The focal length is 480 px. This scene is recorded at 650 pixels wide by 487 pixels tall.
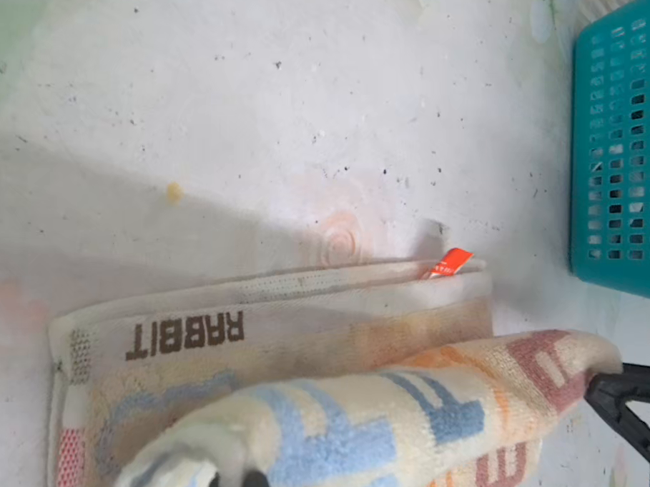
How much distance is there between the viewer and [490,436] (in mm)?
193

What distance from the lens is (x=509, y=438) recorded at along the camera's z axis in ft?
0.691

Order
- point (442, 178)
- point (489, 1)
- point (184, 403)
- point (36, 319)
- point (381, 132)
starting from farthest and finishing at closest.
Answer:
point (489, 1)
point (442, 178)
point (381, 132)
point (184, 403)
point (36, 319)

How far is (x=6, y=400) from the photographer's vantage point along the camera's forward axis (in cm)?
11.7

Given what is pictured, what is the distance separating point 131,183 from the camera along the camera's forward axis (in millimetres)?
144

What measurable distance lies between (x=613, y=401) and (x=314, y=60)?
207 mm

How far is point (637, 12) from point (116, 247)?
0.419 meters

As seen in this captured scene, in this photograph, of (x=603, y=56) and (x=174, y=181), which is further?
(x=603, y=56)

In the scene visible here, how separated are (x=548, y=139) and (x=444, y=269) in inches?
7.75

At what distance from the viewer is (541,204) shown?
0.391 meters

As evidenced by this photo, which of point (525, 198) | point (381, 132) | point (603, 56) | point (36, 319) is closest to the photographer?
point (36, 319)

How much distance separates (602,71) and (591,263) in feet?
0.454

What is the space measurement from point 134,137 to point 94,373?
68 mm

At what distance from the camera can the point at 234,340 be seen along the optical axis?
16.6cm

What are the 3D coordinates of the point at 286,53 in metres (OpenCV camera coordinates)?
(-0.017, -0.072, 0.194)

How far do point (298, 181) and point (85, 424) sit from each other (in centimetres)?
11.6

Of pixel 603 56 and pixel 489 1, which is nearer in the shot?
pixel 489 1

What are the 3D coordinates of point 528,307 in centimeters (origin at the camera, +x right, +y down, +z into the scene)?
(13.8, 4.1, 37.2)

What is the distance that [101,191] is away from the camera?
136mm

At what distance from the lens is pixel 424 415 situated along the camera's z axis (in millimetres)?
145

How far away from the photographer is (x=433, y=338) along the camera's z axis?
260 mm

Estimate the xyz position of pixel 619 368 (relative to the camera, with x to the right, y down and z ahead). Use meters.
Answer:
(0.144, 0.059, 0.276)

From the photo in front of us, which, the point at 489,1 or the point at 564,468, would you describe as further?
the point at 564,468
